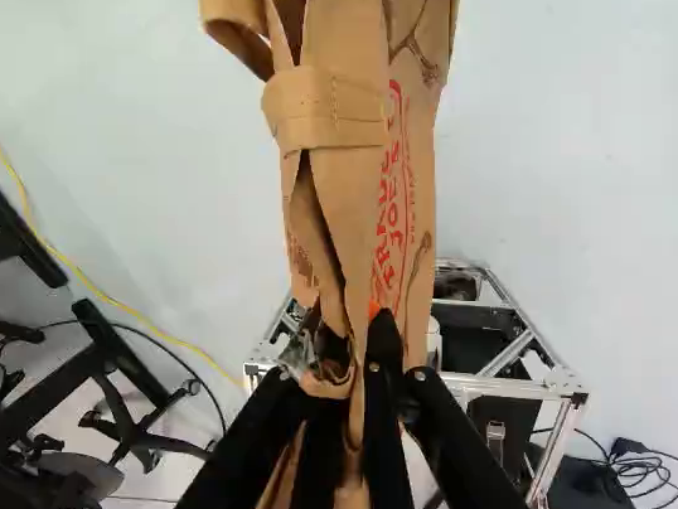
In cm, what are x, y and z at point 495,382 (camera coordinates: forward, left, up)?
(46.8, -24.9, -20.3)

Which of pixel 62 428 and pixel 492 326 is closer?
pixel 492 326

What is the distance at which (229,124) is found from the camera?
91.8cm

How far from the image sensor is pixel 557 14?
27.35 inches

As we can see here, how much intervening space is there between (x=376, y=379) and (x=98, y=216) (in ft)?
4.379

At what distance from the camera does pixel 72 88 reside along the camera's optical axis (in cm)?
94.5

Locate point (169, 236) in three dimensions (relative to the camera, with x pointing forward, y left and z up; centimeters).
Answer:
(109.6, 60.6, 6.5)

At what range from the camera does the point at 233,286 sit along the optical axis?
3.731 ft

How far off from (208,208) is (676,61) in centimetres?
139.3

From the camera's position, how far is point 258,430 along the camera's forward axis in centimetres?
10.5

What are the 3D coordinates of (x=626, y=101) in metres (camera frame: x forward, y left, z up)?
(0.738, -0.764, 0.406)

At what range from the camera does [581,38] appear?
70.4cm

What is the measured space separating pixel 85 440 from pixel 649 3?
107.98 inches

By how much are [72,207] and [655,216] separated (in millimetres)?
1924

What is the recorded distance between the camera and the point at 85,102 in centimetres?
95.5

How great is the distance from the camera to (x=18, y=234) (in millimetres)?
1132

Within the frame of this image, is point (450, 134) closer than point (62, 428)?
Yes

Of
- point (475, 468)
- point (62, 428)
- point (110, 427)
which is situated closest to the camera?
point (475, 468)

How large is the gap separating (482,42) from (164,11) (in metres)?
0.870

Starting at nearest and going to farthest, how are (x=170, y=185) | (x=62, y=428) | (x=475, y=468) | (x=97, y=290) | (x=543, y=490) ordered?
1. (x=475, y=468)
2. (x=543, y=490)
3. (x=170, y=185)
4. (x=97, y=290)
5. (x=62, y=428)

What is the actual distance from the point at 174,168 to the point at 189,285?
434 mm

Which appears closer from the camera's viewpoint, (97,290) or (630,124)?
(630,124)

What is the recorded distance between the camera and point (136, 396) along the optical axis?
1438 mm
